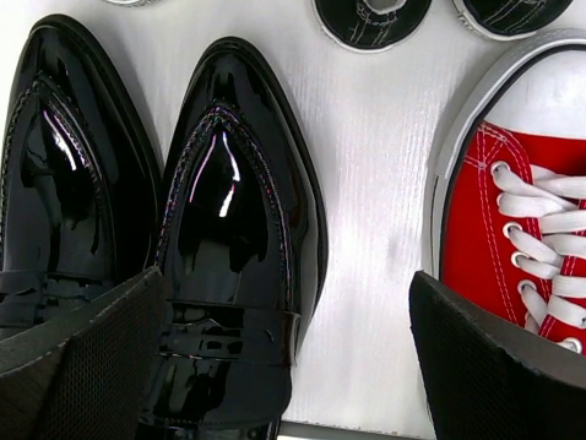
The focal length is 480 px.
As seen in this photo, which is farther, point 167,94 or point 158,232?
point 167,94

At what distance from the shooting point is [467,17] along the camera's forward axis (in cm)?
24.0

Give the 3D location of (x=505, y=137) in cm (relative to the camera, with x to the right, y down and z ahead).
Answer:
(10.5, -4.0, 23.5)

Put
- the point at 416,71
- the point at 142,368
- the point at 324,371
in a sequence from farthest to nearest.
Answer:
the point at 324,371, the point at 416,71, the point at 142,368

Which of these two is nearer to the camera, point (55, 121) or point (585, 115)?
point (585, 115)

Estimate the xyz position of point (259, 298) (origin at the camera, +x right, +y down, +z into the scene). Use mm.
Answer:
(-17, 41, 248)

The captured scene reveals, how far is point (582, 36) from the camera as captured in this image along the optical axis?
0.22m

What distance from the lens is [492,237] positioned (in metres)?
0.25

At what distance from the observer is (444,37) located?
26.2 centimetres

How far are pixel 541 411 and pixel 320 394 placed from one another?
270 millimetres

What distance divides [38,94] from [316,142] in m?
0.15

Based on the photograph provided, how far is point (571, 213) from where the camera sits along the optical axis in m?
0.23

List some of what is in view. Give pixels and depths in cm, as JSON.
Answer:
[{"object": "red sneakers", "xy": [537, 221], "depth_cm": 23.8}, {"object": "black loafers", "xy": [144, 208], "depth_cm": 27.8}]

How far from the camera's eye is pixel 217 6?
0.890 ft

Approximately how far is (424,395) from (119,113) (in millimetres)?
259

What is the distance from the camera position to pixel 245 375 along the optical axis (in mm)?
238

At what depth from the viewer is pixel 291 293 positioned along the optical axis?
0.848 feet

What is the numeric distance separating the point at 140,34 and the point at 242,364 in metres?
0.20
